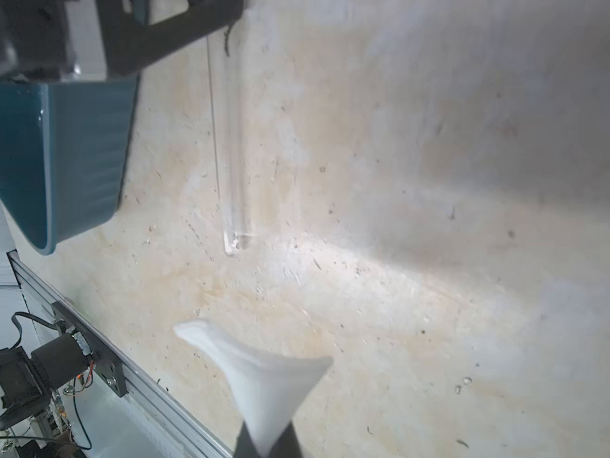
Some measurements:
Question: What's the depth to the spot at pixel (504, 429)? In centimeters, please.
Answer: 15.3 cm

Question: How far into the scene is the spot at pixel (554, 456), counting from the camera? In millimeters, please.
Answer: 145 mm

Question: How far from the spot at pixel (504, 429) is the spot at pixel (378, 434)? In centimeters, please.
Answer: 7.0 cm

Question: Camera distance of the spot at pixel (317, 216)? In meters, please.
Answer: 0.169 m

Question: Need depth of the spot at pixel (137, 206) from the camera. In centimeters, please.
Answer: 26.3 cm

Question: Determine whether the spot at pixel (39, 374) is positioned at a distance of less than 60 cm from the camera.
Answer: yep

